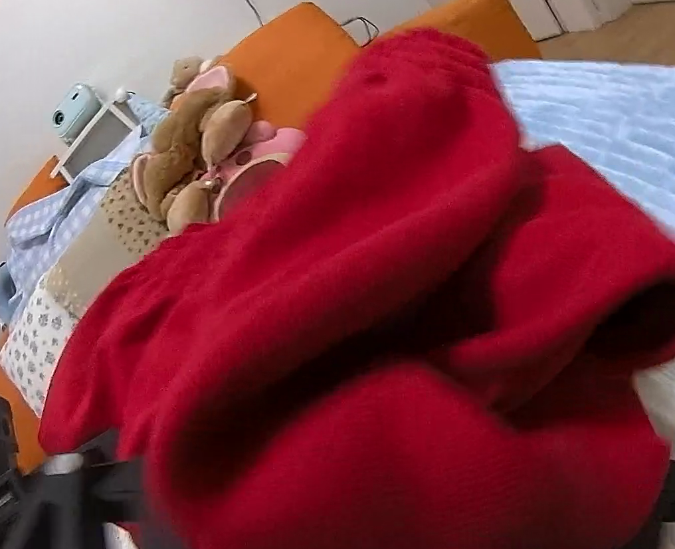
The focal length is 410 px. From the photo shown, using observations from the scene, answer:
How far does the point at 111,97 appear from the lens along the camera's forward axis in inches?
44.87

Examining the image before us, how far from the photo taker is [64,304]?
92.0 cm

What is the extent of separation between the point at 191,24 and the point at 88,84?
16.09 inches

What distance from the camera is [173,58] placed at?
1156 millimetres

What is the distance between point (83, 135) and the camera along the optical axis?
1.06 meters

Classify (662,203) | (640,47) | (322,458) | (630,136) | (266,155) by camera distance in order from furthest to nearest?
(640,47), (266,155), (630,136), (662,203), (322,458)

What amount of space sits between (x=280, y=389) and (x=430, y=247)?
0.03 meters

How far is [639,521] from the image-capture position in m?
0.04

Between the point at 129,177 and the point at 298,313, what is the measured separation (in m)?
1.03

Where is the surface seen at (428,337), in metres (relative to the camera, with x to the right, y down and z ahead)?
(0.015, 0.010, 0.065)

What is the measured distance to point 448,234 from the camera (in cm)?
6.1

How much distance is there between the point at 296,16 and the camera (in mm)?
1008

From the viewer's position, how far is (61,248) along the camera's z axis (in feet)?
3.32

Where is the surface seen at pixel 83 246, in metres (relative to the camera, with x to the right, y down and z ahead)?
(-0.646, -0.061, 0.888)

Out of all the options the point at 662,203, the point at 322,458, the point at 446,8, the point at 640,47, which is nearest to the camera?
the point at 322,458

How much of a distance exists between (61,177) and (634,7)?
266.2 cm

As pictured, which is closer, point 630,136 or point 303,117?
point 630,136

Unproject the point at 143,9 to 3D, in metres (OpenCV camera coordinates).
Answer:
(-0.705, -0.868, 1.067)

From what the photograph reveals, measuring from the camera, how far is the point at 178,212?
0.87m

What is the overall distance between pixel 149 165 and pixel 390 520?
1.00 meters

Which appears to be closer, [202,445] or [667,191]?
[202,445]

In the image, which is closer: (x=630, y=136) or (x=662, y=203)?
(x=662, y=203)

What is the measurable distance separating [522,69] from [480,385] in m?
0.55
